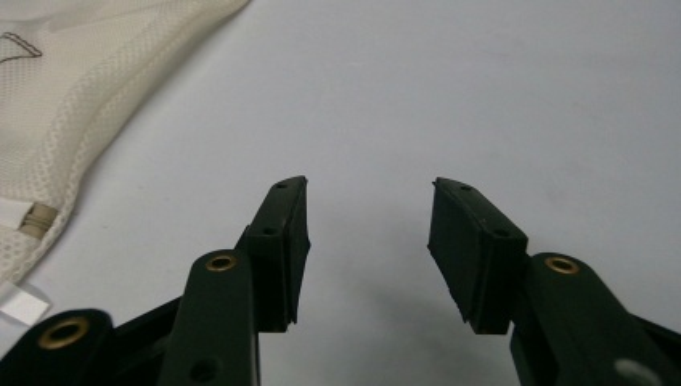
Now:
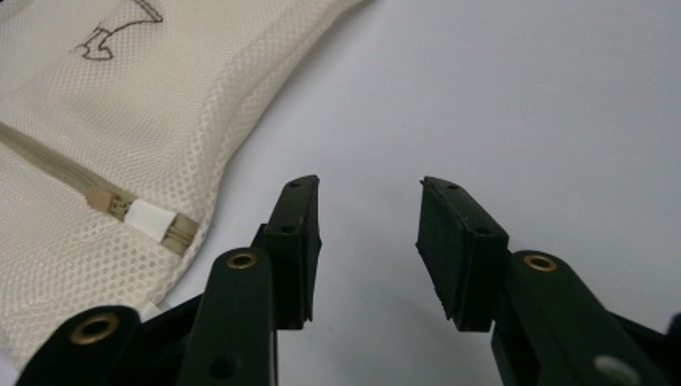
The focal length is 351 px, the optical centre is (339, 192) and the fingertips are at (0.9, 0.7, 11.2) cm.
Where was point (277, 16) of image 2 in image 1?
[135, 35]
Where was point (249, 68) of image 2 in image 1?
[104, 77]
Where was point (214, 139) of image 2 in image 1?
[70, 137]
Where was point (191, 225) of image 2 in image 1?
[49, 212]
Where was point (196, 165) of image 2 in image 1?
[51, 160]
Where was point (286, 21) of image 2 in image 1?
[141, 37]
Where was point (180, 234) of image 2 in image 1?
[38, 219]
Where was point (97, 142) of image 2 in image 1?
out of view
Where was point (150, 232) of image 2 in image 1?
[5, 222]
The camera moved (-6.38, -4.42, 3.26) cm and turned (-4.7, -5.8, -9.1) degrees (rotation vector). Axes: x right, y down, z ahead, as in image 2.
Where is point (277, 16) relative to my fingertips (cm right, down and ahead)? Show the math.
In image 1: (135, 35)
Lens distortion: small
With the camera's turn undone = (135, 35) rotated by (4.7, 5.8, 9.1) degrees = (201, -20)
Disparity in x = 201 - 277 = -76 px
Pixels from centre = 201 - 339 = -138 px
Depth = (focal length · move right - pixels from centre · move ahead) / disparity = (351 · (-6.38) - (-138) · 3.26) / (-76) = (-2239.38 - (-449.88)) / (-76) = -1789.5 / (-76) = 23.5 cm
Right of the camera = (x - centre x) · depth / focal length = (277 - 339) · 23.5 / 351 = -4.2 cm
Down from the camera = (y - centre y) · depth / focal length = (16 - 192) · 23.5 / 351 = -11.8 cm
Offset = (right, down, depth) - fingertips = (-4.2, -11.8, 23.5) - (0.9, 0.7, 11.2) = (-5.1, -12.5, 12.3) cm
Would closing now pinch that exact spot? no
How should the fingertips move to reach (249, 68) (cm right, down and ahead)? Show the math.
In image 1: (104, 77)
Lens distortion: small
With the camera's turn undone = (104, 77) rotated by (4.7, 5.8, 9.1) degrees = (168, 19)
Disparity in x = 168 - 249 = -81 px
Pixels from centre = 168 - 339 = -171 px
Depth = (focal length · move right - pixels from centre · move ahead) / disparity = (351 · (-6.38) - (-171) · 3.26) / (-81) = (-2239.38 - (-557.46)) / (-81) = -1681.92 / (-81) = 20.8 cm
Right of the camera = (x - centre x) · depth / focal length = (249 - 339) · 20.8 / 351 = -5.3 cm
Down from the camera = (y - centre y) · depth / focal length = (68 - 192) · 20.8 / 351 = -7.3 cm
Offset = (right, down, depth) - fingertips = (-5.3, -7.3, 20.8) - (0.9, 0.7, 11.2) = (-6.2, -8.0, 9.6) cm
Would closing now pinch that exact spot? no
